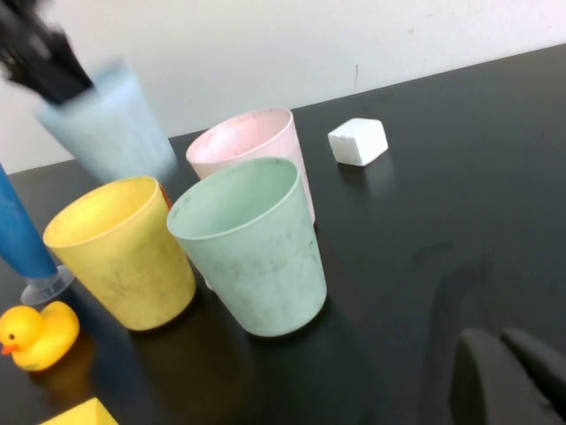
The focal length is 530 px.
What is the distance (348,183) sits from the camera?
0.39 meters

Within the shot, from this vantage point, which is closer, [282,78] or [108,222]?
[108,222]

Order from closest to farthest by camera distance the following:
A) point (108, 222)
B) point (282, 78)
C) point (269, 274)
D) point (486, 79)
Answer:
point (269, 274) → point (108, 222) → point (486, 79) → point (282, 78)

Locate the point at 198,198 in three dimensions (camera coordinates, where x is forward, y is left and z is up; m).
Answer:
(0.307, 0.045, 0.011)

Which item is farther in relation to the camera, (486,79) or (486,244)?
(486,79)

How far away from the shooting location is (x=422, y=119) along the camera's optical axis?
1.420 feet

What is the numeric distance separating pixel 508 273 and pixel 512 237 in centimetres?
2.7

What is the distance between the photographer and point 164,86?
0.65 m

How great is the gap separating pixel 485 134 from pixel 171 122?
41.6cm

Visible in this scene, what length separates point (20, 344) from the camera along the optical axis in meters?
0.35

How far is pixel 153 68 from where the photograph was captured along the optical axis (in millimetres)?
640

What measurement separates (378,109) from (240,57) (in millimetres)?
192

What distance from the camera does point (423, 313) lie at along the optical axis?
0.867ft

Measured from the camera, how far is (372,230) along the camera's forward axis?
33.3cm

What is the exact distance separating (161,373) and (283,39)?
39.2 cm

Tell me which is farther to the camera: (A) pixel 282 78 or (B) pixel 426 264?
(A) pixel 282 78

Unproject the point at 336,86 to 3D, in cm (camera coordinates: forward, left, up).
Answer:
(58.8, -6.6, 14.5)

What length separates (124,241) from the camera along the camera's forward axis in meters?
0.30

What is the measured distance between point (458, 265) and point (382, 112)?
22.5 centimetres

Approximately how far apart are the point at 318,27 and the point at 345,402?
417mm

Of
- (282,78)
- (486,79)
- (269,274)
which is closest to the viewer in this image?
(269,274)

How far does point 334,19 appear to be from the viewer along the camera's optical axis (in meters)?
0.54

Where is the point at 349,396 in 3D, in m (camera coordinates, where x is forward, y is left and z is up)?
(0.241, -0.033, -0.080)
